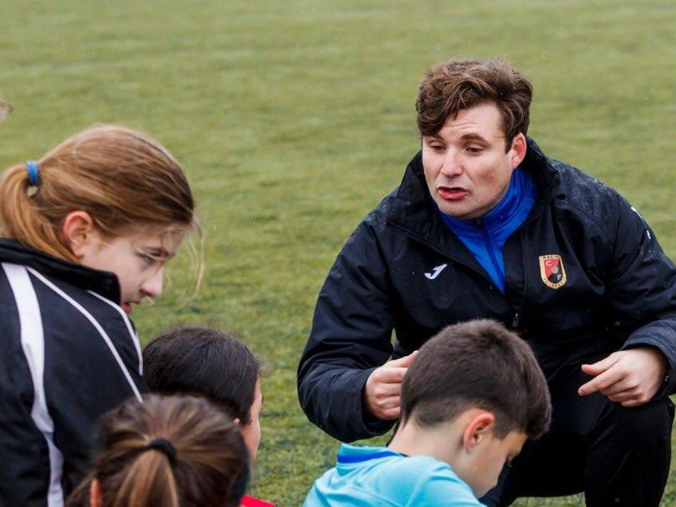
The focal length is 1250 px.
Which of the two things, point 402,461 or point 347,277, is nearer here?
point 402,461

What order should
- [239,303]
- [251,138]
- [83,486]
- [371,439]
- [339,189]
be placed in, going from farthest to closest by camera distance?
[251,138]
[339,189]
[239,303]
[371,439]
[83,486]

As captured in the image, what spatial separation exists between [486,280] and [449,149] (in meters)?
0.38

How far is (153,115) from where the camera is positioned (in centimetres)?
1036

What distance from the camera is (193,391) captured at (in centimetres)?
289

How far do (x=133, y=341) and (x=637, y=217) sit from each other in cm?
175

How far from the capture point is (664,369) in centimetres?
331

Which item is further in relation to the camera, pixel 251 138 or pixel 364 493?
pixel 251 138

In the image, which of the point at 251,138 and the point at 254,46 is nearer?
the point at 251,138

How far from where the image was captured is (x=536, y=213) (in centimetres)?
355

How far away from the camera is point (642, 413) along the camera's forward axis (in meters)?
3.37

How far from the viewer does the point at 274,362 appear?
5358mm

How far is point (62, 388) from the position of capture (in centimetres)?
232

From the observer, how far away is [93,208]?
2489mm

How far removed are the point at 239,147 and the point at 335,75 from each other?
9.20 ft

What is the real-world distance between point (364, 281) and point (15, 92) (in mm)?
8535

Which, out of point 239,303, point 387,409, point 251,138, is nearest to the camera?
point 387,409

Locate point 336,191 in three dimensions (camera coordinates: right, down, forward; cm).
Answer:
(-1, -40, 805)

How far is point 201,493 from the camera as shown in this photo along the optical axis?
199cm

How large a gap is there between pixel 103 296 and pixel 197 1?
14975 millimetres

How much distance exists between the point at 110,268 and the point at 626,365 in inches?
55.2

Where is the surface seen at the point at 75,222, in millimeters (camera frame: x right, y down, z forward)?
(-526, -62, 2493)

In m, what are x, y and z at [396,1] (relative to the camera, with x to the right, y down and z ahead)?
(0.79, -3.39, 16.76)
